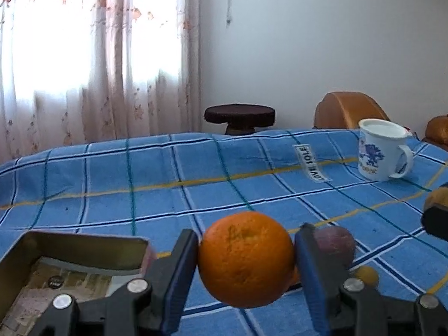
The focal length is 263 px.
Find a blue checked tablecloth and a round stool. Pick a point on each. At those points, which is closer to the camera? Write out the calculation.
Blue checked tablecloth: at (151, 176), depth ≈ 39.9 cm
Round stool: at (239, 116), depth ≈ 208.2 cm
Compare the depths: 39.9 < 208.2
Closer to the camera: blue checked tablecloth
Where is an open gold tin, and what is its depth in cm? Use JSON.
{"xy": [39, 241], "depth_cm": 20.0}
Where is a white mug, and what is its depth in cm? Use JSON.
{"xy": [382, 154], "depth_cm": 42.0}
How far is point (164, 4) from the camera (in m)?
1.70
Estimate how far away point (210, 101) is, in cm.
260.8
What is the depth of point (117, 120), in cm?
139.8
